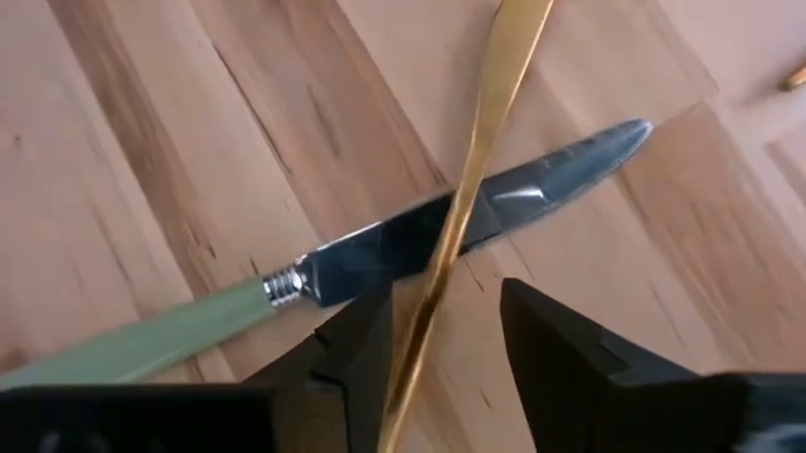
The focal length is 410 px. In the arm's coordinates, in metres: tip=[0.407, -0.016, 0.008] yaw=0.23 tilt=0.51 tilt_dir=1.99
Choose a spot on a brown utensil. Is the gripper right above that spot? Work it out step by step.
Brown utensil: pixel (472, 189)
Going straight down, the gripper lands at: (451, 294)
Gap right in the image ≈ 0.007 m
Gap up in the image ≈ 0.032 m
Image right, in the arm's axes = (cos(yaw), sin(yaw)) = (cos(0.23), sin(0.23)) = (0.974, 0.228)
Image up, in the arm's axes = (-sin(yaw), cos(yaw)) = (-0.228, 0.974)
Move = gap right · image right + gap up · image up = 0.007 · (0.974, 0.228) + 0.032 · (-0.228, 0.974) = (0.000, 0.033) m
Target = tip + move = (0.407, -0.016) + (0.000, 0.033) = (0.407, 0.017) m
Length of the move = √(0.000² + 0.033²) = 0.033 m
Lined up (within 0.02 m)? 0.033 ≥ 0.02, so no
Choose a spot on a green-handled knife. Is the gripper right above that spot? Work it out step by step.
Green-handled knife: pixel (416, 257)
Going straight down, the gripper lands at: (451, 294)
Gap right in the image ≈ -0.011 m
Gap up in the image ≈ 0.011 m
Image right, in the arm's axes = (cos(yaw), sin(yaw)) = (cos(0.23), sin(0.23)) = (0.974, 0.228)
Image up, in the arm's axes = (-sin(yaw), cos(yaw)) = (-0.228, 0.974)
Move = gap right · image right + gap up · image up = -0.011 · (0.974, 0.228) + 0.011 · (-0.228, 0.974) = (-0.013, 0.008) m
Target = tip + move = (0.407, -0.016) + (-0.013, 0.008) = (0.394, -0.008) m
Length of the move = √((-0.013)² + 0.008²) = 0.015 m
Lined up (within 0.02 m)? 0.015 < 0.02, so yes
